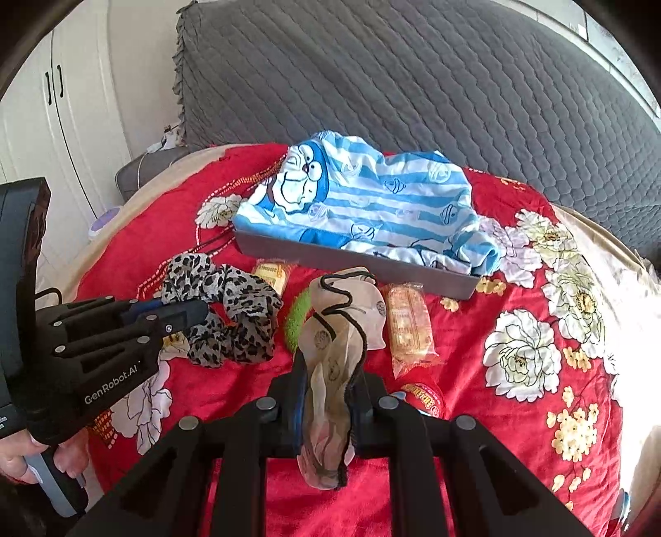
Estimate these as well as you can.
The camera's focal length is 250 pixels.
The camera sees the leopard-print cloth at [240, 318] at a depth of 15 cm.
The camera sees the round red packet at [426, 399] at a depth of 16 cm.
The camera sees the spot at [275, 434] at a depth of 7 cm.
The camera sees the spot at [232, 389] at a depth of 20 cm.
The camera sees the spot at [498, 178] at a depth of 44 cm.
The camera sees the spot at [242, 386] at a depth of 21 cm.
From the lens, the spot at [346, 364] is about 9 cm away.
